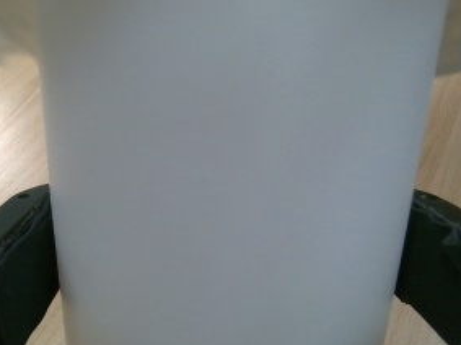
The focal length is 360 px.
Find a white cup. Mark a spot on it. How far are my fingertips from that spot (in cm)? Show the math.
Where the fingertips would meet: pixel (213, 201), depth ≈ 11.2 cm
White cup: pixel (237, 108), depth ≈ 5.3 cm
Forward = object depth − fingertip depth = 5.3 − 11.2 = -5.9 cm
Right of the fingertips ≈ -0.2 cm
Down from the fingertips ≈ -1.5 cm
Straight-line distance = √(forward² + right² + down²) = √((-5.9)² + (-0.2)² + (-1.5)²) = 6.1 cm
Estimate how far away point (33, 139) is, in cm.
23.4
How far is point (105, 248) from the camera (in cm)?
6.5
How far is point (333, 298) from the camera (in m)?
0.07
